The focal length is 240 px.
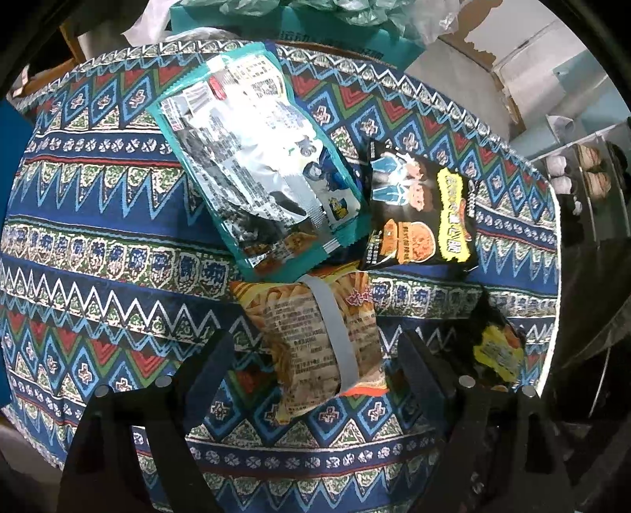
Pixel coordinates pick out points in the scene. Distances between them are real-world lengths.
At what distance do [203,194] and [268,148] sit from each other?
4.4 centimetres

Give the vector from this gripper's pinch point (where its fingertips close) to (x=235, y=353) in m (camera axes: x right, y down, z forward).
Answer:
(-0.049, 0.019, 0.006)

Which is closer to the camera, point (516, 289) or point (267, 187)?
point (267, 187)

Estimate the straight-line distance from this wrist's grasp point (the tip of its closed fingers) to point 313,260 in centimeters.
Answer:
4.1

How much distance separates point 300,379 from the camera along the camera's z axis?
104mm

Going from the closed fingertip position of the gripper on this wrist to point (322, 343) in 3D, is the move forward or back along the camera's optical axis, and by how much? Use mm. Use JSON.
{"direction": "back", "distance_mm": 23}

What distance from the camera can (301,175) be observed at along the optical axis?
0.13m

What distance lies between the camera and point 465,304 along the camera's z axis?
17.6cm

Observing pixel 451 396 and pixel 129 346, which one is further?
pixel 129 346

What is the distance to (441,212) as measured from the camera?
0.14m

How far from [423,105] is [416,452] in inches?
11.81

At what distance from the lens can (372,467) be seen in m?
0.14

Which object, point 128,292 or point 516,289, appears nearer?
point 128,292

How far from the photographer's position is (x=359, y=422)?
14.8cm

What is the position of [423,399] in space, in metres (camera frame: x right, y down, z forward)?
(0.042, 0.051, 0.076)

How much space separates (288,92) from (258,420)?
0.21m

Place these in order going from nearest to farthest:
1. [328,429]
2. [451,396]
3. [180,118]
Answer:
[451,396] → [180,118] → [328,429]

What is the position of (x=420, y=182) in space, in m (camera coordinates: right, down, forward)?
(0.070, -0.055, 0.142)

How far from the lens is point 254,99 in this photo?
115 millimetres

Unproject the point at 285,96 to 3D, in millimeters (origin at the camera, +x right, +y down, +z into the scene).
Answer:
(-18, -105, 124)

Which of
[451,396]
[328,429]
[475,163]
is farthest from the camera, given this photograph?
[475,163]

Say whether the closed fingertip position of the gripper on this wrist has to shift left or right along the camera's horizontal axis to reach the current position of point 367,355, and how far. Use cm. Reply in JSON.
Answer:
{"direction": "right", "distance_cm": 2.7}

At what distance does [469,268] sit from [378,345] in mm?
96

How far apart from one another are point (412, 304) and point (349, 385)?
8.5cm

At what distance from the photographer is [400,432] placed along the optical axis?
0.15 m

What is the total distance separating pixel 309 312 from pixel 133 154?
0.16 meters

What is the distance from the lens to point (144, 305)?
0.12 meters
